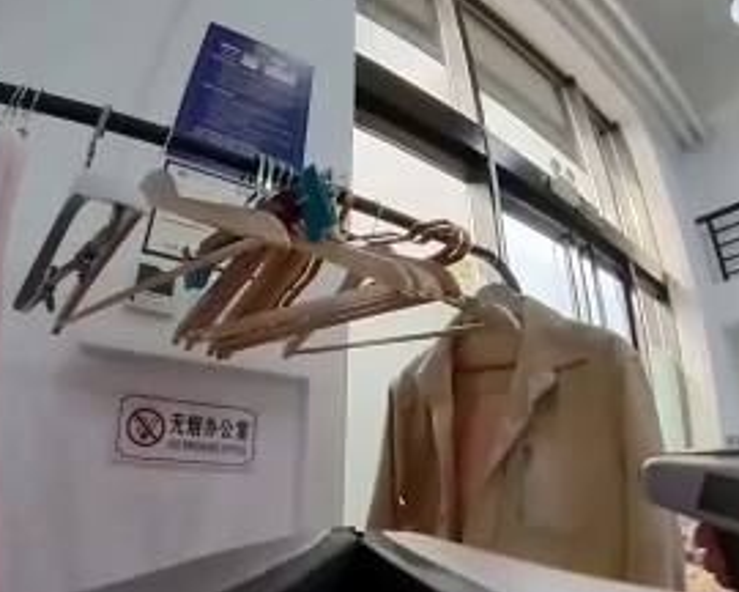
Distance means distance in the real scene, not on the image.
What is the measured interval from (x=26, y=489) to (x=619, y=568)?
0.865 m

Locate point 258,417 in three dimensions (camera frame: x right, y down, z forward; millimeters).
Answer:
(-213, 233, 754)

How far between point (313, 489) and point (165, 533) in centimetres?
28.5

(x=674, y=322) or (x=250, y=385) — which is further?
(x=674, y=322)

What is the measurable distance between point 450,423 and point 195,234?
1.878 feet

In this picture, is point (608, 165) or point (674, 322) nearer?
point (674, 322)

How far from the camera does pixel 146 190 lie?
1.409ft

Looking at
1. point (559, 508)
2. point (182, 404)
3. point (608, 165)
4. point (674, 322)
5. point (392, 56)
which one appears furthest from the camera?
point (608, 165)

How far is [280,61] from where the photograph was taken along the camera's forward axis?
103.3 cm

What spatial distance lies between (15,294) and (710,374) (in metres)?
4.253

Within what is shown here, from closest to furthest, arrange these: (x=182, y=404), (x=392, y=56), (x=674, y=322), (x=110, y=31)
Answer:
1. (x=182, y=404)
2. (x=110, y=31)
3. (x=392, y=56)
4. (x=674, y=322)

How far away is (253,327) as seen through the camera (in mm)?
501

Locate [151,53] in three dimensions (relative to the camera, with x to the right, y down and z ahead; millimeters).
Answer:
(-497, -572, 826)

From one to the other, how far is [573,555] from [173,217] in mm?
854

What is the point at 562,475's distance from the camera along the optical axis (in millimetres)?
522

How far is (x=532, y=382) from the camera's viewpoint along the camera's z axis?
1.925 feet

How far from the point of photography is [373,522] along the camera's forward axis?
73.9 centimetres

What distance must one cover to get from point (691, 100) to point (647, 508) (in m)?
5.908

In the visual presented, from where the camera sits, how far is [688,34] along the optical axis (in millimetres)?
3602

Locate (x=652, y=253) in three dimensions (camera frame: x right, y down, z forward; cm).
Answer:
(268.0, -43.3, 351.7)

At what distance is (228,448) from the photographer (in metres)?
0.706

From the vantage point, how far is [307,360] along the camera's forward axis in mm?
824

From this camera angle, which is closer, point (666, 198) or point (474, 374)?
point (474, 374)
